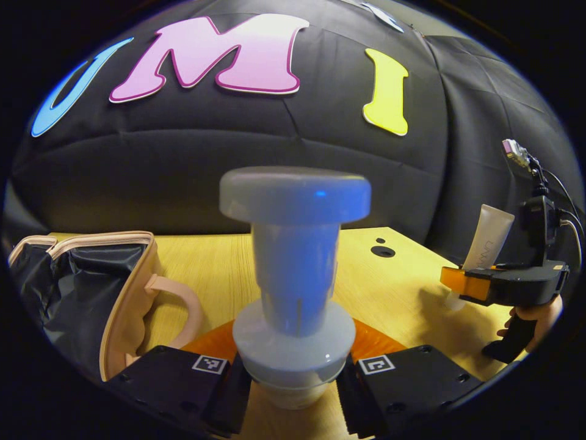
Q1. please estimate depth for the spot at pixel [459, 177]
A1. 19.2 inches.

Q2. Tell me the distance from the camera to the spot at pixel [353, 243].
A2. Roughly 16.9 inches from the viewpoint.

Q3. Looking at this photo, what's the depth of the spot at pixel [195, 99]?
A3. Roughly 9.9 inches from the viewpoint.

Q4. Find which of the spot at pixel [396, 311] and the spot at pixel [280, 161] lies farther from the camera.
A4. The spot at pixel [280, 161] is further away.

Q5. What distance is there between the spot at pixel [353, 243] and the spot at pixel [173, 202]?
A5. Roughly 15.8 inches.

Q6. Out of the spot at pixel [179, 308] and the spot at pixel [173, 202], which is closer in?
A6. The spot at pixel [179, 308].

